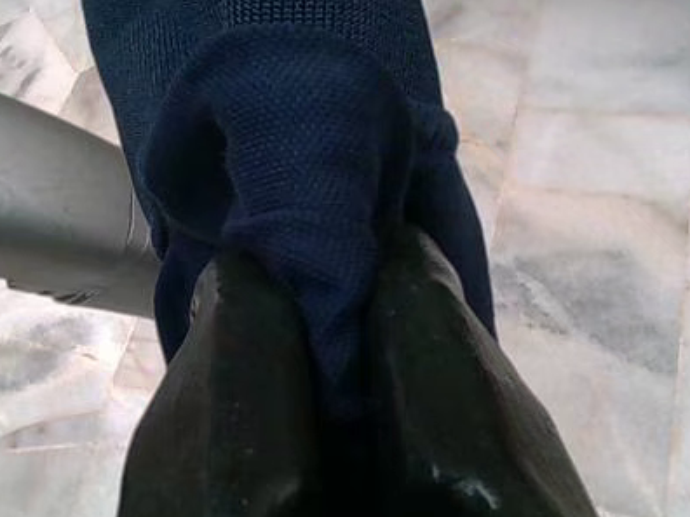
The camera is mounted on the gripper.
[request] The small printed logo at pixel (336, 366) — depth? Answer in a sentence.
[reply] The camera can't see the small printed logo from here.
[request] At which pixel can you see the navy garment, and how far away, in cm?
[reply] (295, 133), 7.7 cm
